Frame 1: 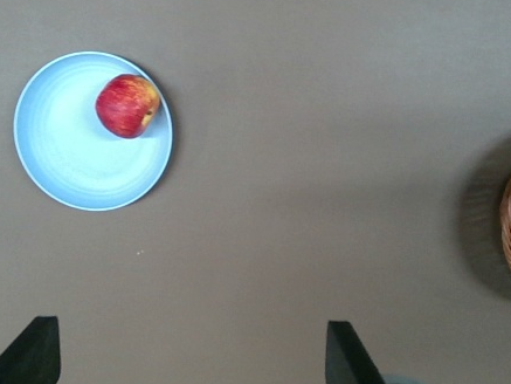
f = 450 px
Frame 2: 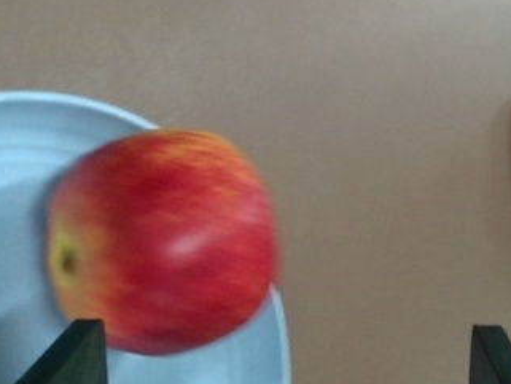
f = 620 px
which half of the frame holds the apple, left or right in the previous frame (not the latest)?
left
